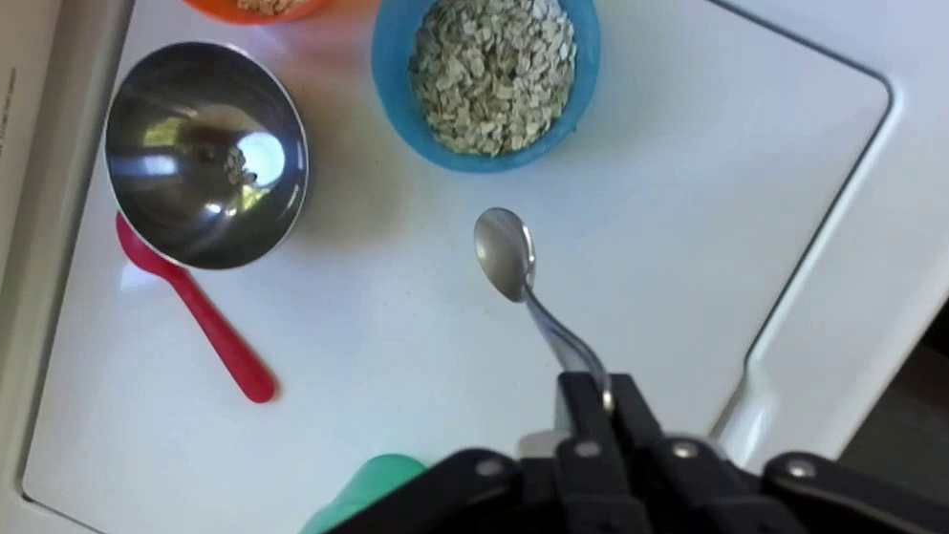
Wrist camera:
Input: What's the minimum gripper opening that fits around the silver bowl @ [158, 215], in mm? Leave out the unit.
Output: 108
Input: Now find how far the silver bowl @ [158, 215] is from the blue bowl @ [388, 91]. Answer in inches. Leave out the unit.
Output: 5.9
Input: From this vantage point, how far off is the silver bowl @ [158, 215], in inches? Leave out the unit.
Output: 15.8
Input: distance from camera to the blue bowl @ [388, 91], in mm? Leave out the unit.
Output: 384
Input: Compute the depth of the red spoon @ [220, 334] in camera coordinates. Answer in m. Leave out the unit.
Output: 0.466
